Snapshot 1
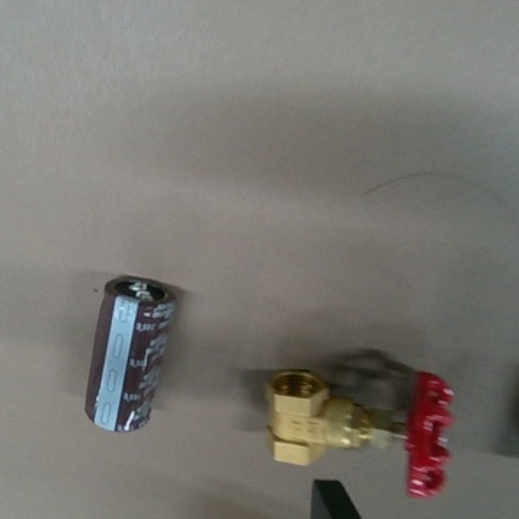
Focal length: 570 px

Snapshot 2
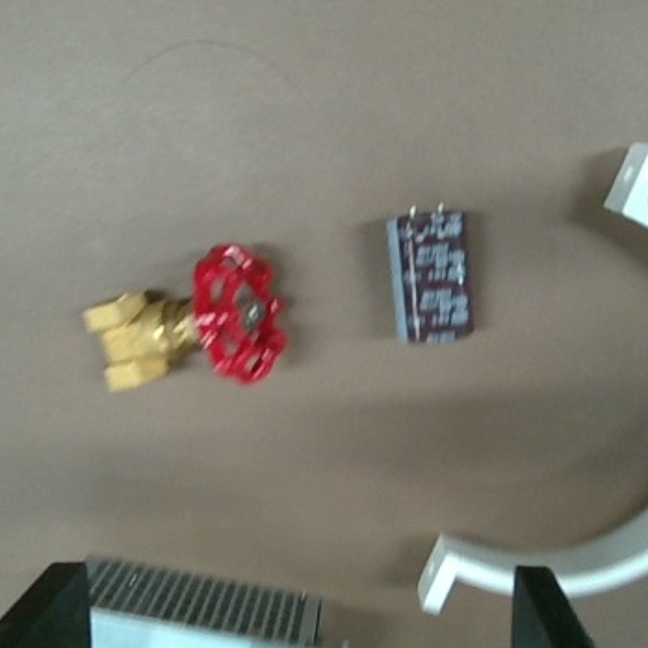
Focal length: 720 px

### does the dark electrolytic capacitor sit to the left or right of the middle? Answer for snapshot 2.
right

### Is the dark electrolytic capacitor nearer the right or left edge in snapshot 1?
left

